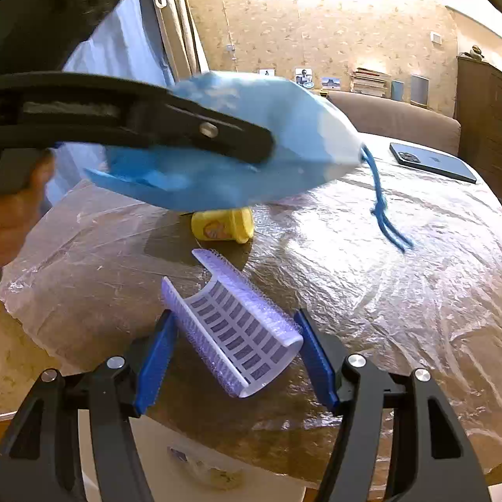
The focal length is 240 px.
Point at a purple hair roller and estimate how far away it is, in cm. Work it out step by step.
Location: (237, 326)
Edges: (197, 351), (258, 290)
Span in pixels = sqrt((258 - 197)**2 + (351 - 290)**2) = 86 px
True span ~ 4.4 cm
Distance = focal length * true span / span in pixels = 240 * 4.4 / 86 = 12.3 cm
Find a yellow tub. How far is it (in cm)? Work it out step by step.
Location: (223, 227)
Edges: (191, 230), (253, 225)
Span in pixels = sqrt((253 - 191)**2 + (230 - 225)**2) = 62 px
True span ~ 5.4 cm
Distance = focal length * true span / span in pixels = 240 * 5.4 / 62 = 20.9 cm
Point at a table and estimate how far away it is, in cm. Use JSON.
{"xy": [404, 287], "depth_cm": 15.0}
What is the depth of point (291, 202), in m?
0.237
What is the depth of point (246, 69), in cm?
148.9
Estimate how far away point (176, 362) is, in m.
0.144
